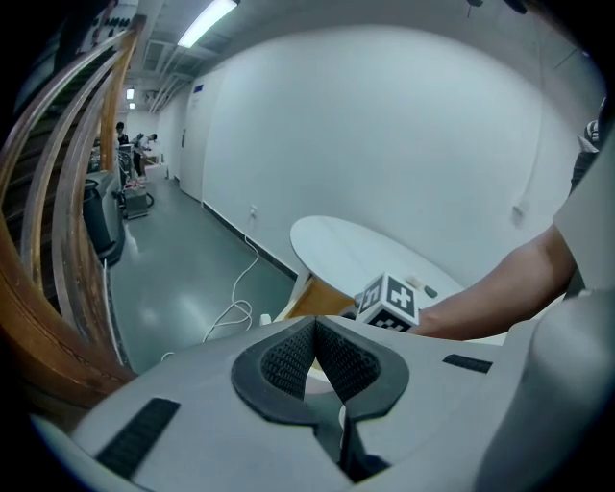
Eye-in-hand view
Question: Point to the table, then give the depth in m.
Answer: (x=345, y=244), 0.53 meters

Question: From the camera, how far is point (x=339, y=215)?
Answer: 0.92 meters

